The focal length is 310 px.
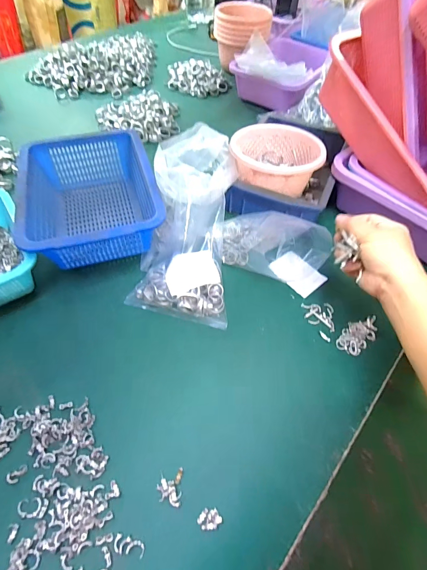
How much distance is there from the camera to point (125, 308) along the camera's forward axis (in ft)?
1.401

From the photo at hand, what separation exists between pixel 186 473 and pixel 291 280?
290 mm

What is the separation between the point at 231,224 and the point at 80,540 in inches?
17.29

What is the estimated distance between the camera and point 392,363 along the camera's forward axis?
0.390 meters

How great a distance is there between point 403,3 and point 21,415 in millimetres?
624

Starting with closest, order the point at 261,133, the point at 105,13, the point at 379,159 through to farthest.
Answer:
the point at 379,159 < the point at 261,133 < the point at 105,13

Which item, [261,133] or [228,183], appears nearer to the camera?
[228,183]

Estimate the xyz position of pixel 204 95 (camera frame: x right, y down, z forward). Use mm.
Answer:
(-23, -488, 796)

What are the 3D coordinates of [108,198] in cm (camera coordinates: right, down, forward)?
(-19.2, -15.8, 56.3)

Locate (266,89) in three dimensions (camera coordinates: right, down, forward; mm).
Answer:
(128, -468, 740)

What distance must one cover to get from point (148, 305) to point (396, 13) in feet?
1.521

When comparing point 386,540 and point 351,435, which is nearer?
point 351,435

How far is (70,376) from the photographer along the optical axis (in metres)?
0.369

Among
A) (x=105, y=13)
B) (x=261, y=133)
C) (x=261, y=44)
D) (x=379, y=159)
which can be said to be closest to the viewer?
(x=379, y=159)

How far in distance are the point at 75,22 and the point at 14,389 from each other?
2443 mm

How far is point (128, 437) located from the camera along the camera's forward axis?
0.334m

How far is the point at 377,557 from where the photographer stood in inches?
32.43

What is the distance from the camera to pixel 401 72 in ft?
1.240

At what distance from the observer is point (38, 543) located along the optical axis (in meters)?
0.281

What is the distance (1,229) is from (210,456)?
17.68 inches

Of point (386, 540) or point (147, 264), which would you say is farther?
point (386, 540)

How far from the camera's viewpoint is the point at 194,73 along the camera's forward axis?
807mm

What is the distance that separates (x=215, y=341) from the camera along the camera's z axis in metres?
0.398
